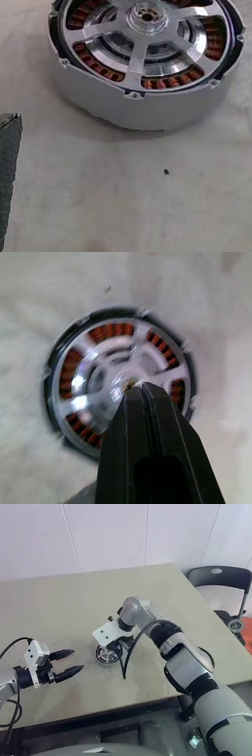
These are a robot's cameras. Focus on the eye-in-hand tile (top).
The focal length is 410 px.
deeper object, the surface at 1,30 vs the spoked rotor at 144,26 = the surface at 1,30
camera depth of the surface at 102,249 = 14.1 centimetres
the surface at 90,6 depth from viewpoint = 17.6 centimetres
